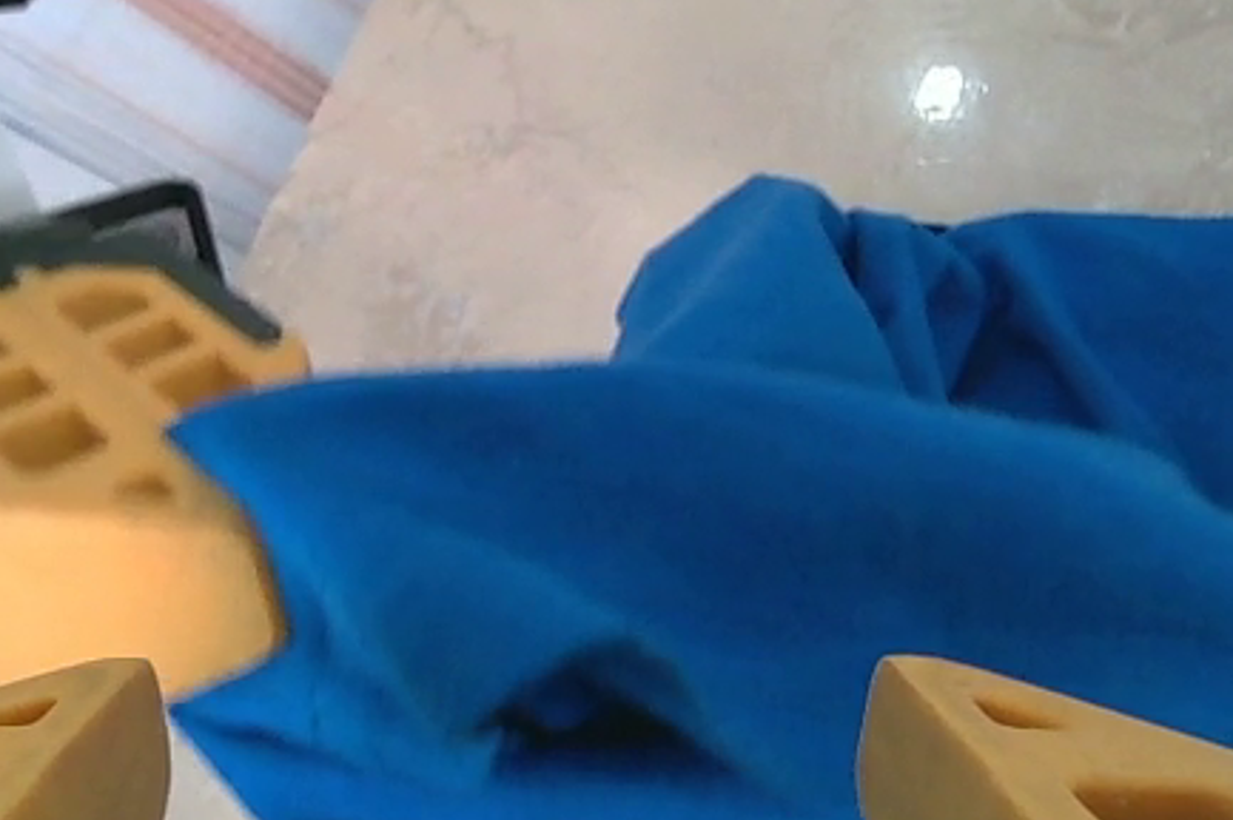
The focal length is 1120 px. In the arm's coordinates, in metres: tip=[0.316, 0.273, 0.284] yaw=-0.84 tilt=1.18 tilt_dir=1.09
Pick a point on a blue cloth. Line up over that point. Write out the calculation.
Blue cloth: at (485, 622)
Going straight down, the gripper lands at: (514, 713)
Error right in the picture ≈ -0.003 m
Error up in the picture ≈ 0.008 m
Picture right, in the arm's axes = (cos(yaw), sin(yaw)) = (cos(-0.84), sin(-0.84)) = (0.667, -0.745)
Picture up, in the arm's axes = (-sin(yaw), cos(yaw)) = (0.745, 0.667)
Move = error right * picture right + error up * picture up = -0.003 * (0.667, -0.745) + 0.008 * (0.745, 0.667) = (0.004, 0.008) m
Goal = tip + move = (0.316, 0.273) + (0.004, 0.008) = (0.320, 0.281) m
Length of the move = sqrt(0.004^2 + 0.008^2) = 0.009 m
Lined up to begin with (within 0.02 m)? 0.009 < 0.02, so yes
